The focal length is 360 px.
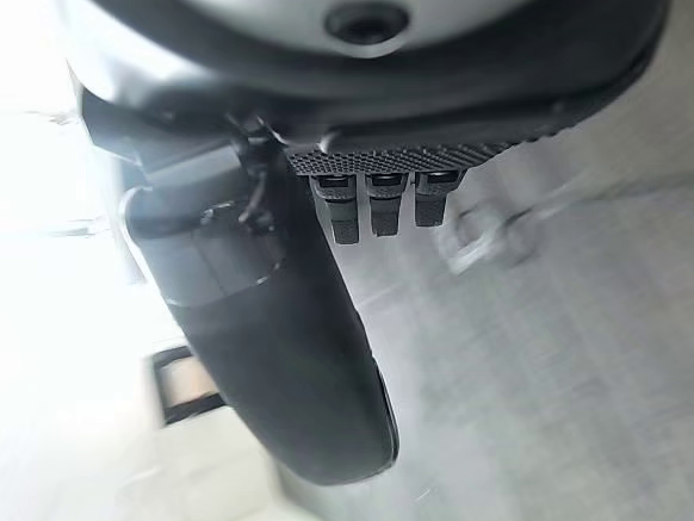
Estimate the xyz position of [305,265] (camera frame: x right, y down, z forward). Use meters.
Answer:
(-0.008, 0.001, 0.068)

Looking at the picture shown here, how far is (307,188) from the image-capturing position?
71 mm

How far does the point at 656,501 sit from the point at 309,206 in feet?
2.848

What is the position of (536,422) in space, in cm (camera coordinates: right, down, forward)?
(40.8, 35.1, 77.4)

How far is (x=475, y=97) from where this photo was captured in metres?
0.053

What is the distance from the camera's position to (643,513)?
0.624m

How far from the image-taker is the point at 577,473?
714mm

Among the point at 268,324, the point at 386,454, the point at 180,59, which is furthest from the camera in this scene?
the point at 386,454

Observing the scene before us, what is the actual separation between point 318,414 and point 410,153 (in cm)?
6.0

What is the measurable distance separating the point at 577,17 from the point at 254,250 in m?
0.057

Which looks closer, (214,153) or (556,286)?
(214,153)

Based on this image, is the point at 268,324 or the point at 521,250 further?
the point at 521,250

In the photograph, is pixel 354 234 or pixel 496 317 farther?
pixel 496 317

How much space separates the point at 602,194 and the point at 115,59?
0.727m

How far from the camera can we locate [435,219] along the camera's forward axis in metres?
0.158

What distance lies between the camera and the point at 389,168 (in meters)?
0.089

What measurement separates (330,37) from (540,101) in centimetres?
3.1

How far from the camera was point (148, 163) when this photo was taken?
2.38 inches

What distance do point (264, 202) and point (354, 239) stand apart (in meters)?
0.104

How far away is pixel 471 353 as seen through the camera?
2.929 ft

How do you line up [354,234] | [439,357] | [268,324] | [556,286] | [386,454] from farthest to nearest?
1. [439,357]
2. [556,286]
3. [354,234]
4. [386,454]
5. [268,324]

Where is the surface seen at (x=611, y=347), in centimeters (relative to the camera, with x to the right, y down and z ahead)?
(46.1, 15.2, 63.0)

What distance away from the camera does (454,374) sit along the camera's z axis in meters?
0.952
